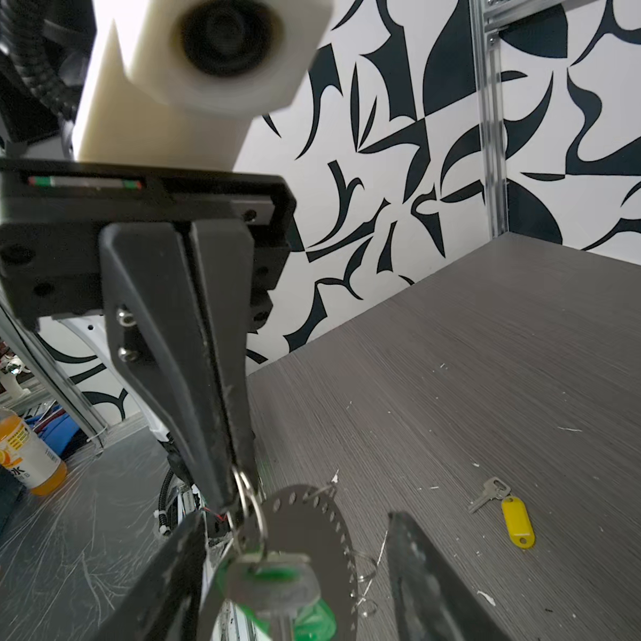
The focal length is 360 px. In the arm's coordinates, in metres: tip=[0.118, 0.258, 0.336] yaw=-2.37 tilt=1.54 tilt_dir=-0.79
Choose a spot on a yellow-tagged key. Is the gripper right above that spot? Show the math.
Yellow-tagged key: at (517, 519)
Where the gripper would land: (350, 628)
Offset right in the image ≈ 0.128 m
Offset up in the image ≈ 0.172 m
Image right, in the arm's axes = (cos(yaw), sin(yaw)) = (cos(-2.37), sin(-2.37)) = (-0.717, -0.697)
Image up, in the arm's axes = (-sin(yaw), cos(yaw)) = (0.697, -0.717)
Move = offset right * image right + offset up * image up = 0.128 * (-0.717, -0.697) + 0.172 * (0.697, -0.717) = (0.028, -0.213) m
Goal = tip + move = (0.118, 0.258) + (0.028, -0.213) = (0.146, 0.045) m
Distance to move = sqrt(0.028^2 + (-0.213)^2) = 0.215 m
Lined up (within 0.02 m)? 0.215 >= 0.02, so no
